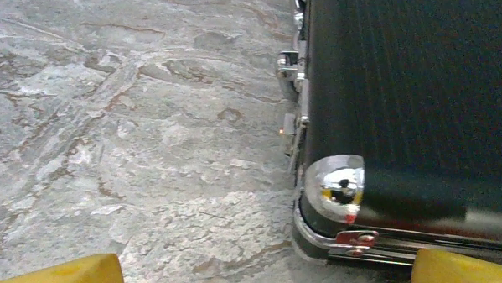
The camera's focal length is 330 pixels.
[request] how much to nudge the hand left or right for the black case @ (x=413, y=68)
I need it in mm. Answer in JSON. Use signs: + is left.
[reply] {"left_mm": -59}
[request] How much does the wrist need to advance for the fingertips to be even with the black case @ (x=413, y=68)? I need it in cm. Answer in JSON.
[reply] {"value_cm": 6.1}
